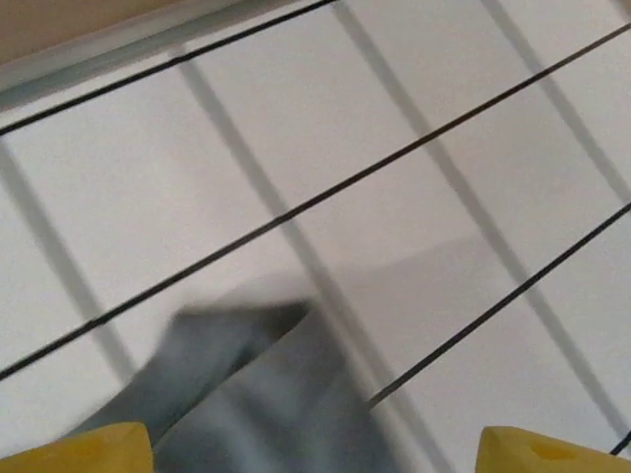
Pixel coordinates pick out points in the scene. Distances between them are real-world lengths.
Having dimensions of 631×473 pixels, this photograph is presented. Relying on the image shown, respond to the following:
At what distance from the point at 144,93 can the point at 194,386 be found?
0.480 feet

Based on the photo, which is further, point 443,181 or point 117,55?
point 443,181

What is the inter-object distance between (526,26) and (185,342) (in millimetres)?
292

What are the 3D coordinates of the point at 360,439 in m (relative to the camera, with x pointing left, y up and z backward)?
(-0.021, -0.096, -0.238)

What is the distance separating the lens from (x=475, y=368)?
264 mm

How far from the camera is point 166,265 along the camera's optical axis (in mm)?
238

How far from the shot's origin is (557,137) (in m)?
0.324

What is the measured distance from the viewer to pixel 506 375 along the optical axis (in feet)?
0.879

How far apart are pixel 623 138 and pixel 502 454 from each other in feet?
1.058

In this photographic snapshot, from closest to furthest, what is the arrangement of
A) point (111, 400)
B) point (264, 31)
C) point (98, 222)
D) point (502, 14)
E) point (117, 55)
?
point (111, 400) → point (98, 222) → point (117, 55) → point (264, 31) → point (502, 14)

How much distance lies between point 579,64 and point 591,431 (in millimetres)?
232

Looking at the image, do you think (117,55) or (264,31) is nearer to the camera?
(117,55)

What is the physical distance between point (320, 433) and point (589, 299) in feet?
0.578

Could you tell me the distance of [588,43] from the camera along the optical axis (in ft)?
1.163

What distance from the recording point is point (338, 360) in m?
0.245

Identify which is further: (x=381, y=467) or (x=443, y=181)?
(x=443, y=181)

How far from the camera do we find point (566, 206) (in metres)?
0.310

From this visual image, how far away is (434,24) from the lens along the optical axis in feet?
1.060

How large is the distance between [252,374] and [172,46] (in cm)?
17.3

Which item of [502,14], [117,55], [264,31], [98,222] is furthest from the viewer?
[502,14]

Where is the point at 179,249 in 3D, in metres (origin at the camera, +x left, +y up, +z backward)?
(0.064, -0.006, -0.242)

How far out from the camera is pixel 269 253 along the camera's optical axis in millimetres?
253

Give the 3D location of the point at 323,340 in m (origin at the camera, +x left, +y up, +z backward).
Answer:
(-0.004, -0.050, -0.246)
